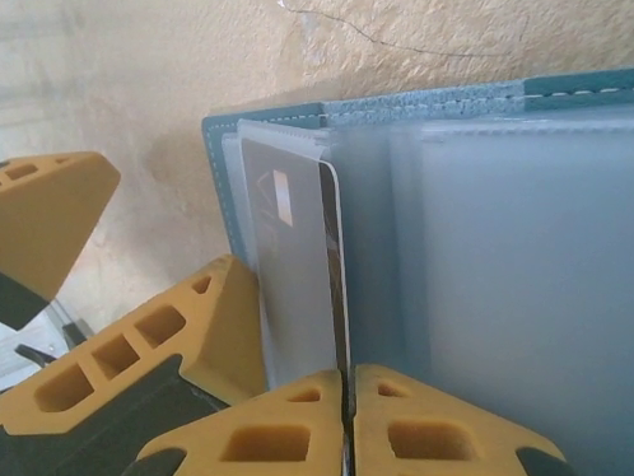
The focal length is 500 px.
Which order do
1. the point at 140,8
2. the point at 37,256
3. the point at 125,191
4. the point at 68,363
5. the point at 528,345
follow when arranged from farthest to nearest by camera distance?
the point at 125,191 > the point at 37,256 > the point at 140,8 > the point at 68,363 > the point at 528,345

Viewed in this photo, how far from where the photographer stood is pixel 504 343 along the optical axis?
0.270ft

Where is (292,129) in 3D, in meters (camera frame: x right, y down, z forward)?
(-0.005, -0.024, 0.108)

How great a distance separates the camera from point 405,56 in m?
0.083

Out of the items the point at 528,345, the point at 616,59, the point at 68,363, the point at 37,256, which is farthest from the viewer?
the point at 37,256

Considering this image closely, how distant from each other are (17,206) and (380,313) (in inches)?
6.01

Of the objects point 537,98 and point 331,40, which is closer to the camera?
point 537,98

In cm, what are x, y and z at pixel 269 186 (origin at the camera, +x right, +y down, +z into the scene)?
(-1.1, -1.2, 12.0)

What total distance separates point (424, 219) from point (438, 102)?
0.066 feet

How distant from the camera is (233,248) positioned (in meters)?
0.150

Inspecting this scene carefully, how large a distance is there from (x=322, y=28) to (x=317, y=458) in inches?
2.99

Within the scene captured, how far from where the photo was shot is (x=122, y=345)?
12.2 centimetres

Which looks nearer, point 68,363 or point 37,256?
point 68,363

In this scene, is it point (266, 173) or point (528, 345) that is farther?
point (266, 173)

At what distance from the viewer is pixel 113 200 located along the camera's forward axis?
251 millimetres

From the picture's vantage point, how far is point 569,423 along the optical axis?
78 millimetres

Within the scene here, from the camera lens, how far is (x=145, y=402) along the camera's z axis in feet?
0.350

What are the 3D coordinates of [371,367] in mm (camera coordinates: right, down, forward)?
(10, 23, 91)

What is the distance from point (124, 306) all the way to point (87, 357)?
200mm

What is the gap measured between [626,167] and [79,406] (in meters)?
0.108

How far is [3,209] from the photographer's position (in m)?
0.187

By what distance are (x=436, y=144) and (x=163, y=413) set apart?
0.264 feet

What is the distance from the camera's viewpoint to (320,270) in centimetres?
11.0
